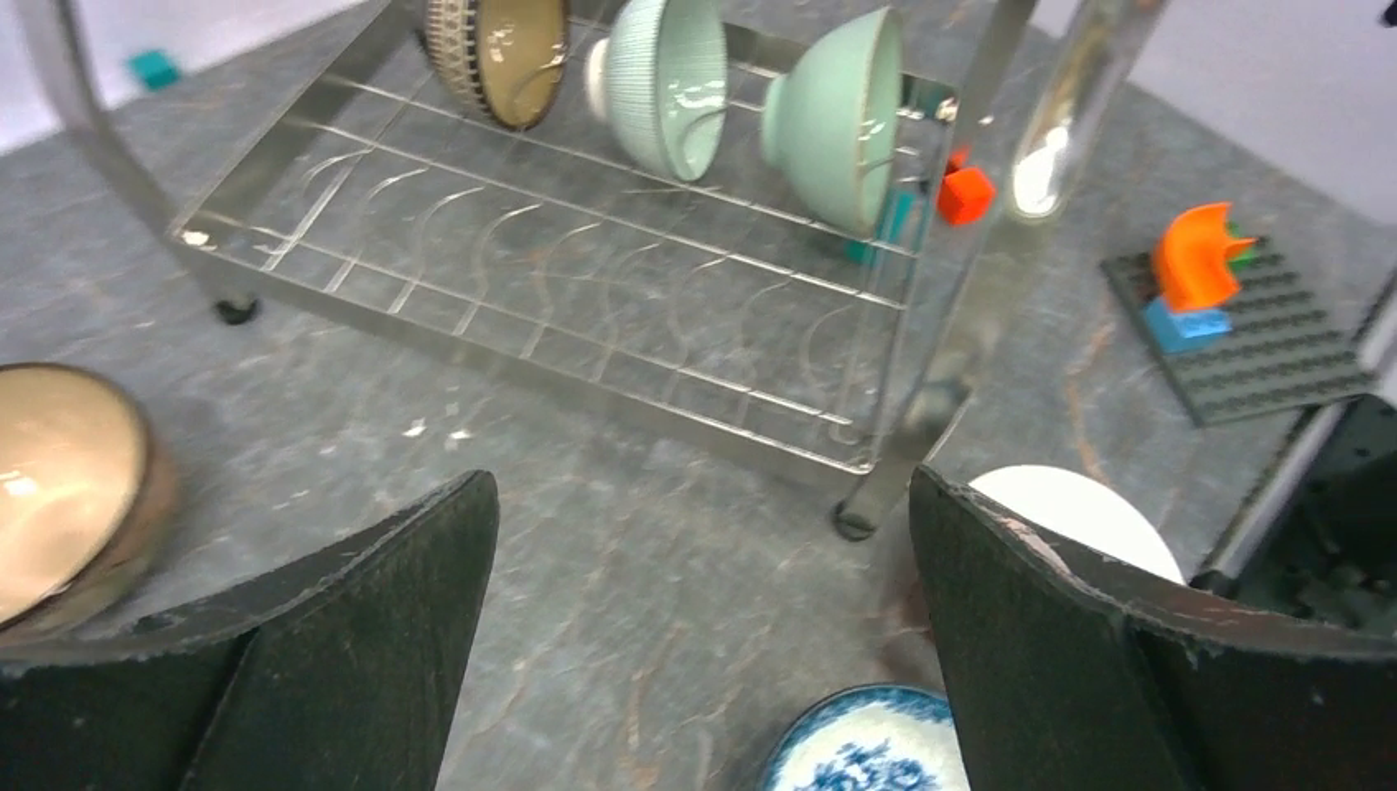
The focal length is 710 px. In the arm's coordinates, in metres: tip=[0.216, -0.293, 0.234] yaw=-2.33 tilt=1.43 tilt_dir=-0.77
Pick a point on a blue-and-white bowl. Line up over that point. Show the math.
Blue-and-white bowl: pixel (870, 740)
Spot straight below the gripper: (677, 679)
Gap right in the picture ≈ 0.085 m
Gap up in the picture ≈ -0.028 m
Picture right, in the arm's axes = (cos(yaw), sin(yaw)) = (cos(-2.33), sin(-2.33)) = (-0.688, -0.725)
Picture up, in the arm's axes = (-sin(yaw), cos(yaw)) = (0.725, -0.688)
Move = gap right × picture right + gap up × picture up = 0.085 × (-0.688, -0.725) + (-0.028) × (0.725, -0.688) = (-0.079, -0.042) m
Target = tip + move = (0.216, -0.293) + (-0.079, -0.042) = (0.137, -0.335) m
Distance to move = √((-0.079)² + (-0.042)²) = 0.089 m
Lined up already (within 0.02 m)? 0.089 ≥ 0.02, so no
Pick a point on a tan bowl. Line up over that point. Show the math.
Tan bowl: pixel (89, 485)
Spot straight below the gripper: (677, 679)
Gap right in the picture ≈ -0.294 m
Gap up in the picture ≈ 0.086 m
Picture right, in the arm's axes = (cos(yaw), sin(yaw)) = (cos(-2.33), sin(-2.33)) = (-0.688, -0.725)
Picture up, in the arm's axes = (-sin(yaw), cos(yaw)) = (0.725, -0.688)
Move = gap right × picture right + gap up × picture up = -0.294 × (-0.688, -0.725) + 0.086 × (0.725, -0.688) = (0.265, 0.154) m
Target = tip + move = (0.216, -0.293) + (0.265, 0.154) = (0.481, -0.139) m
Distance to move = √(0.265² + 0.154²) = 0.306 m
Lined up already (within 0.02 m)? 0.306 ≥ 0.02, so no
